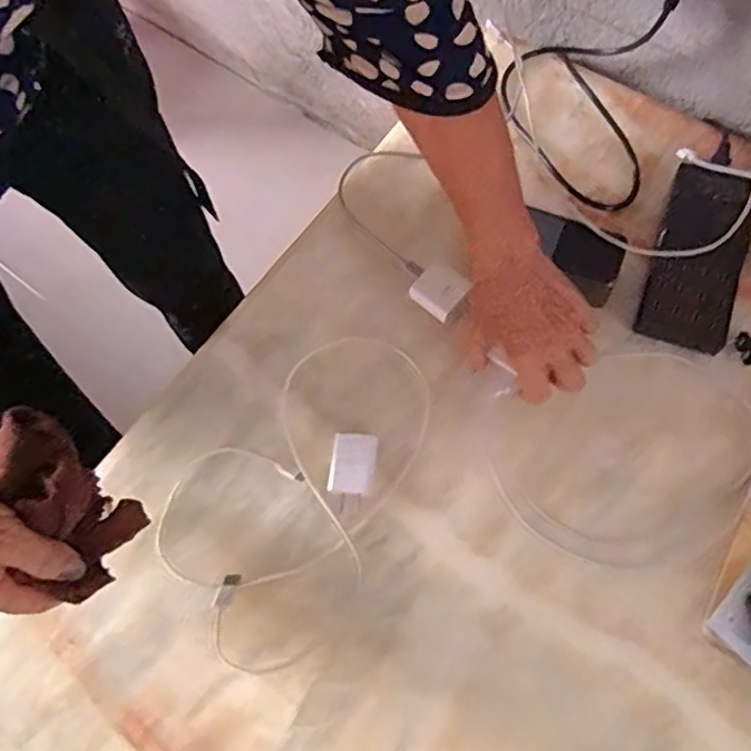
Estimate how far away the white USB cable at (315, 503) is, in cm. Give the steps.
Endpoints: (417, 365), (212, 650)
Physical span ≈ 28.5 cm
Span in pixels = √((417 - 212)² + (650 - 365)²) = 351 px
Focal length ≈ 640 px
Distance = focal length × physical span / span in pixels = 640 × 28.5 / 351 = 52.0 cm
